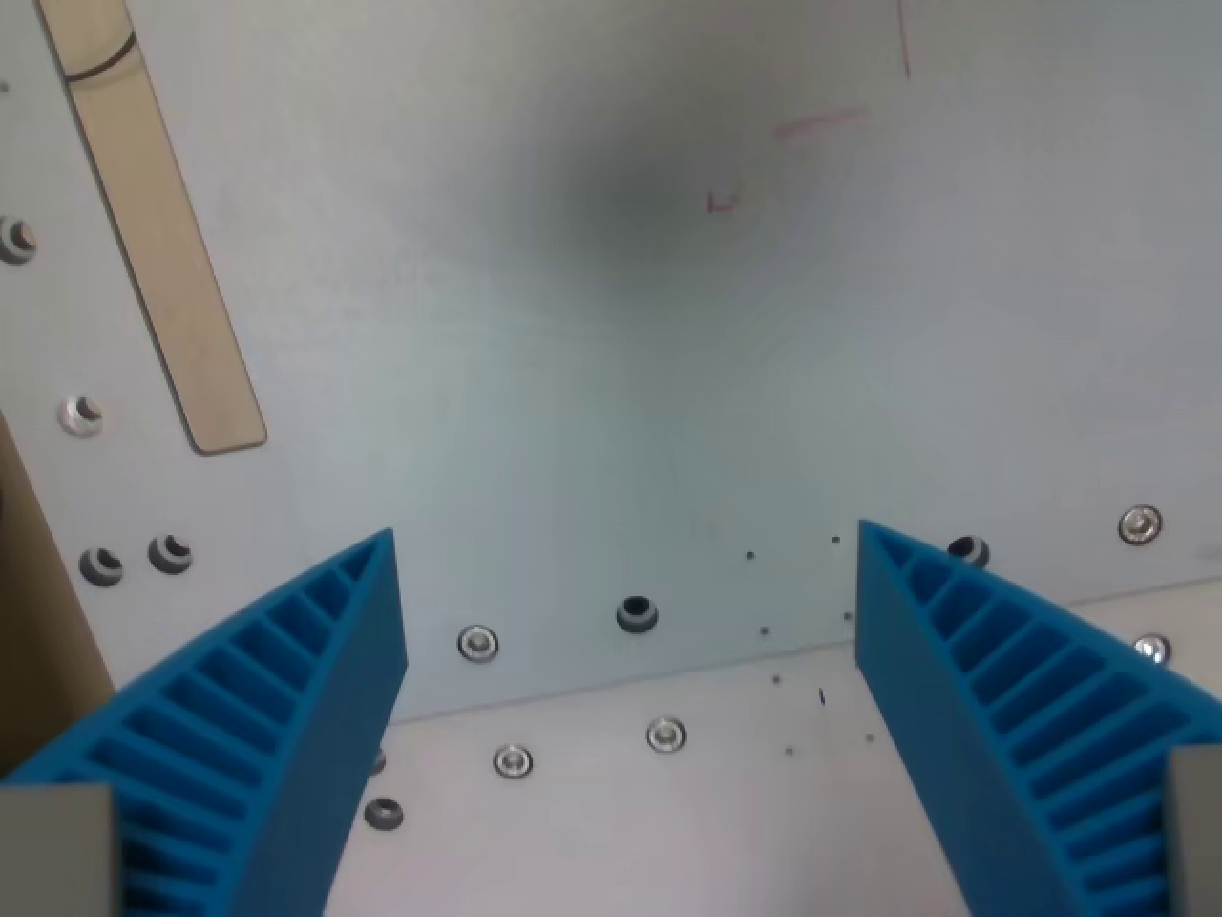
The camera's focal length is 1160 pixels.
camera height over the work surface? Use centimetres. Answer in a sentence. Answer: It's 44.0 cm up.
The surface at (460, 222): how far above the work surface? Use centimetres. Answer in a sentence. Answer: Its height is 0.0 cm.
